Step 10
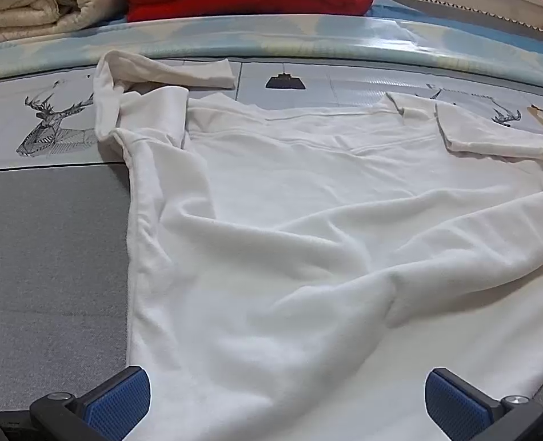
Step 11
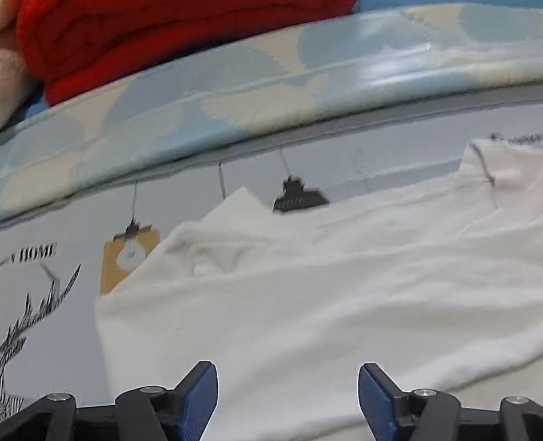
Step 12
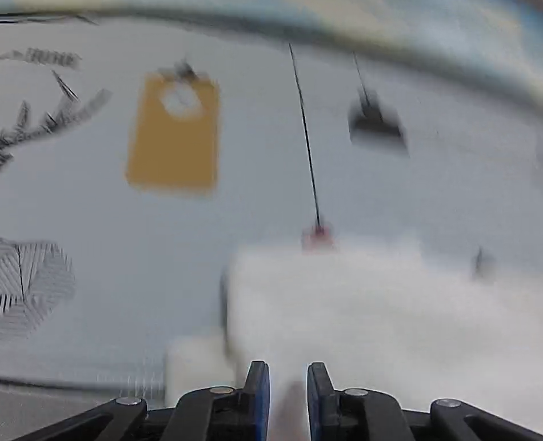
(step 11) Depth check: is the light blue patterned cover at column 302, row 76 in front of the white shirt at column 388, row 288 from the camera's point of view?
No.
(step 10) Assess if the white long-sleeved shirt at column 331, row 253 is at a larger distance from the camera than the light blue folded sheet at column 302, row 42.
No.
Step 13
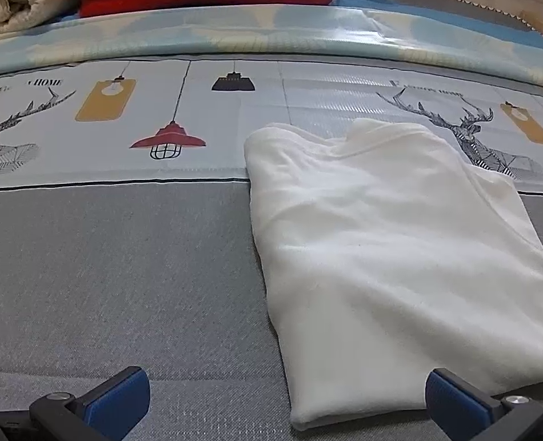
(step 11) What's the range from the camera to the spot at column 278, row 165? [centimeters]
44.2 centimeters.
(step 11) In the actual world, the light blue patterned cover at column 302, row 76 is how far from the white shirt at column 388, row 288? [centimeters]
34.3 centimeters.
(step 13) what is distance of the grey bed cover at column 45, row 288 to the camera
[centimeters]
28.8 centimeters.
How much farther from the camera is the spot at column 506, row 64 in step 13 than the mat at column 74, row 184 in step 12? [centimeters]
49.3 centimeters.
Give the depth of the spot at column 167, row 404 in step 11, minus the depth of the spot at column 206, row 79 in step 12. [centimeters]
-23.1 centimeters.
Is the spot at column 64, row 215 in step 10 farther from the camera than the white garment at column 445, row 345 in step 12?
Yes.
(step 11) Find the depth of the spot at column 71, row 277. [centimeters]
37.7 centimeters.
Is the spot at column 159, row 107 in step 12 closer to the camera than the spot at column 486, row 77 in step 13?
Yes.
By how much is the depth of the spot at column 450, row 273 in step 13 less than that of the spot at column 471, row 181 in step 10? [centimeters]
16.0 centimeters.
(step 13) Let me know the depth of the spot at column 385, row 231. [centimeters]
30.1 centimeters.
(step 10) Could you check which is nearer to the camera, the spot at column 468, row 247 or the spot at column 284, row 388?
The spot at column 284, row 388.
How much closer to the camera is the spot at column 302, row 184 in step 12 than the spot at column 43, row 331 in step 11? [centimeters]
4.5 centimeters.
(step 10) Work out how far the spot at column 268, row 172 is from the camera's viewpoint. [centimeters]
41.4 centimeters.
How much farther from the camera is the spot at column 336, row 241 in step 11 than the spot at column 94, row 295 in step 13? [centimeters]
7.4 centimeters.
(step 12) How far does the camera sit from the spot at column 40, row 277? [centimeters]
20.8 centimeters.
